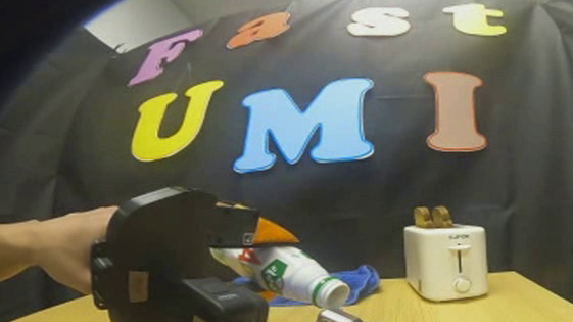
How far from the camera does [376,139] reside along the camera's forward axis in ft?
2.531

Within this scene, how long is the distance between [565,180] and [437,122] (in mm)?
366

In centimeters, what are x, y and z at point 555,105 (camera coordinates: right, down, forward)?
(63.7, -23.9, 57.7)

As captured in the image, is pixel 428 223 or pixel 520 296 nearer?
pixel 520 296

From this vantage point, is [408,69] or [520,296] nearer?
[520,296]

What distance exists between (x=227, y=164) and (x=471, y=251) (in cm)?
68.2

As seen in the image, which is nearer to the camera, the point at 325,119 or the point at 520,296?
the point at 520,296

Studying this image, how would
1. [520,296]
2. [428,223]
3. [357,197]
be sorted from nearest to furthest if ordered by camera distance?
[520,296] → [428,223] → [357,197]

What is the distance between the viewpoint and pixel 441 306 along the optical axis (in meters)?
0.426

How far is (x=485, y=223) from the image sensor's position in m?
0.638

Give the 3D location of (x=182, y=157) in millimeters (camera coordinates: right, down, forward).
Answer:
(-321, -44, 867)

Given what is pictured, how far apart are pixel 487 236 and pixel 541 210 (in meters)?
0.167

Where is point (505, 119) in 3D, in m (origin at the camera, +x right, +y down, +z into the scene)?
(0.548, -0.172, 0.681)

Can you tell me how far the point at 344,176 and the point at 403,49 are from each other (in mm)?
464

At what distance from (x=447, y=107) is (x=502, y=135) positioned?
168 mm

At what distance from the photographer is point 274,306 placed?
21.83 inches

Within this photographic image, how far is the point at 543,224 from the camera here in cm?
54.3

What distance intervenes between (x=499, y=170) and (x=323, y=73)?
1.915 feet

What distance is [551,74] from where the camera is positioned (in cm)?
60.2

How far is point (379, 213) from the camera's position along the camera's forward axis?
72.9cm

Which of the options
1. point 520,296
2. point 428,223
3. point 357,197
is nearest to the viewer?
point 520,296

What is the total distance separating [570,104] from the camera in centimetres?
53.2

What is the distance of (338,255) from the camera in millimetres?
741
